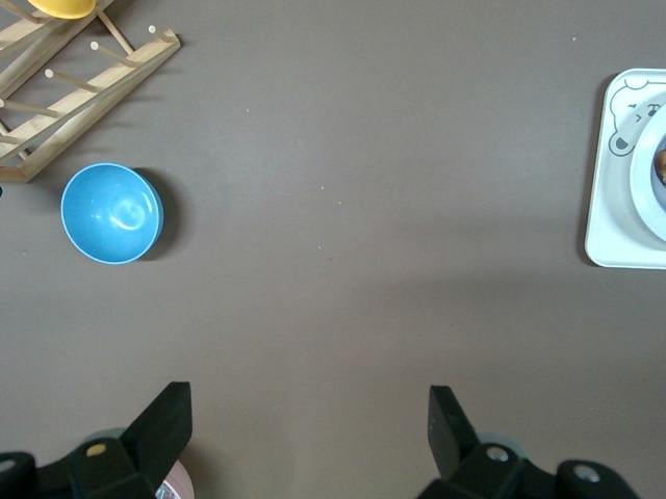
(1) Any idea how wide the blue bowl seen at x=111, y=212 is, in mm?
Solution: 131 millimetres
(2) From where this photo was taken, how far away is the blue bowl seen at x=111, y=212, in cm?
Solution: 57.2 centimetres
